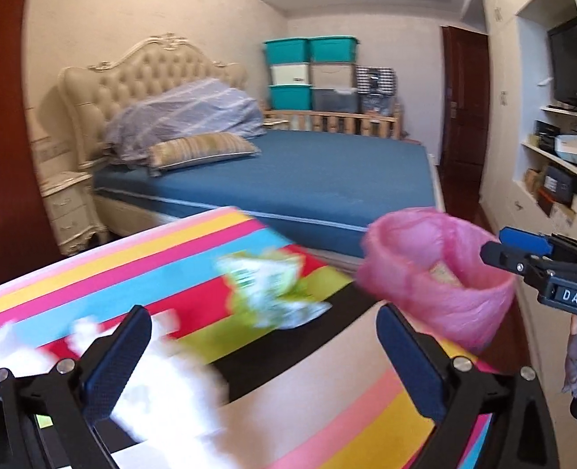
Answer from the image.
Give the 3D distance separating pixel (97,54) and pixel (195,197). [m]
about 1.54 m

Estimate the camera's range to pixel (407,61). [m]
about 3.00 m

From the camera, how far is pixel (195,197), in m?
about 1.09 m

